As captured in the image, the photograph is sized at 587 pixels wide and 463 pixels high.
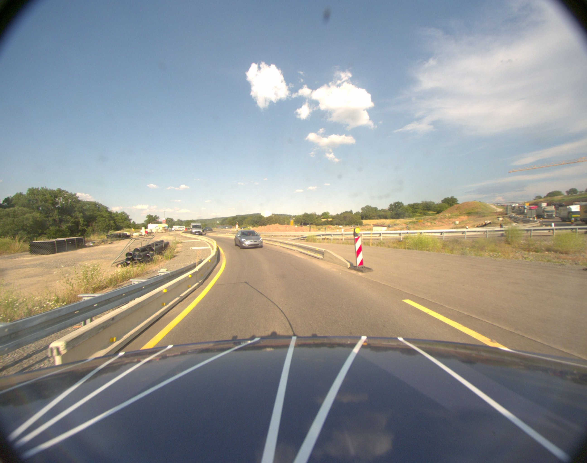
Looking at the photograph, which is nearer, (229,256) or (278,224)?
(229,256)

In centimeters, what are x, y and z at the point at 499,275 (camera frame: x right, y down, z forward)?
(605, 122, 610)

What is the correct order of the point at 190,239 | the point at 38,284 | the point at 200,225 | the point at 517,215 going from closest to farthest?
the point at 38,284
the point at 190,239
the point at 200,225
the point at 517,215

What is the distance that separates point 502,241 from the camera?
63.2 feet

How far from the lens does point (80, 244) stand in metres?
20.9

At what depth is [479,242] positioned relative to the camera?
16072 millimetres

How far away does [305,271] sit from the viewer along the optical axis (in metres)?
8.11

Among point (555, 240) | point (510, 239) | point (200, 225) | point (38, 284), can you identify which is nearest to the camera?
point (38, 284)

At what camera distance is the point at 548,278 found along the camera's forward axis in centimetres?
542

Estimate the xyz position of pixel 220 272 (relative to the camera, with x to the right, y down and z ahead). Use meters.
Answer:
(-3.06, 1.61, 8.48)

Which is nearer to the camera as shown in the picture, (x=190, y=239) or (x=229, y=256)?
(x=229, y=256)

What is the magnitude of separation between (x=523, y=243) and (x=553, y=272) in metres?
16.7

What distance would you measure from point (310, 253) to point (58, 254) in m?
21.0

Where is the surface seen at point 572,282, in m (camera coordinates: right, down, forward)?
(6.84, 1.20, 5.07)

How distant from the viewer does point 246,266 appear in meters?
9.69

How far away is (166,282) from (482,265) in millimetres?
10459

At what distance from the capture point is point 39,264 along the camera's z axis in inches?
507

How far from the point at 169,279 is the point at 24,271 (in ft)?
40.5

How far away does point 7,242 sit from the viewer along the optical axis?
17.0 meters

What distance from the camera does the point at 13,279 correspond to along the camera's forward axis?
9.75 metres

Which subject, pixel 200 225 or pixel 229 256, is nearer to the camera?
pixel 229 256

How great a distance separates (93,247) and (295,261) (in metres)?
24.9

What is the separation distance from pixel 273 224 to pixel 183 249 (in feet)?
198
